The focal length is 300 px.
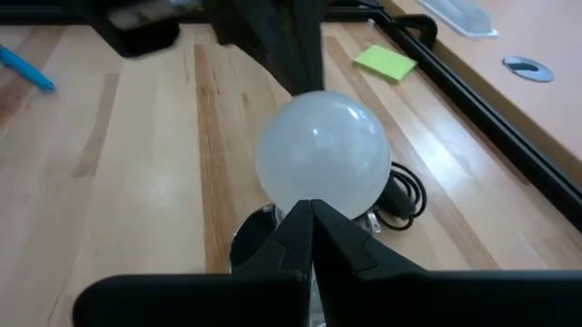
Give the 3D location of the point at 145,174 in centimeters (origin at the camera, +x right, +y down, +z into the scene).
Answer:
(-13.1, 1.0, 26.9)

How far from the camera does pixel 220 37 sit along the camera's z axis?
7.28 inches

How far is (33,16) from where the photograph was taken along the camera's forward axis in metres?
0.420

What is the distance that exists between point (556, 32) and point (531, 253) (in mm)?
572

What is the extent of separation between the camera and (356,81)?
40.8 cm

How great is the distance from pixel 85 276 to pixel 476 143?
0.398m

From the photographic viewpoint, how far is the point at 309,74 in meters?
0.158

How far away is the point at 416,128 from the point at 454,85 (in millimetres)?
104

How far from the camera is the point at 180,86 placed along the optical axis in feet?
1.186

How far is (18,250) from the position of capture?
21.4 centimetres

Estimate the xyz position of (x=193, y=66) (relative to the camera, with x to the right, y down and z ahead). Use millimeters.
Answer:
(-129, -128, 394)

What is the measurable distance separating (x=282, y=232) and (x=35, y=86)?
1.311 ft

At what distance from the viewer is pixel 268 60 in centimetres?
17.0

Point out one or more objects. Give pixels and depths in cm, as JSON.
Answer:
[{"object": "globe", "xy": [320, 149], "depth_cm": 12.3}]

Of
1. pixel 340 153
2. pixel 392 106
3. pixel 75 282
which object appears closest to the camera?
pixel 340 153

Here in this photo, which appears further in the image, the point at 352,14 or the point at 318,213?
the point at 352,14

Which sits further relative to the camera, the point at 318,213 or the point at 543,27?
the point at 543,27

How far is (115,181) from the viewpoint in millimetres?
262
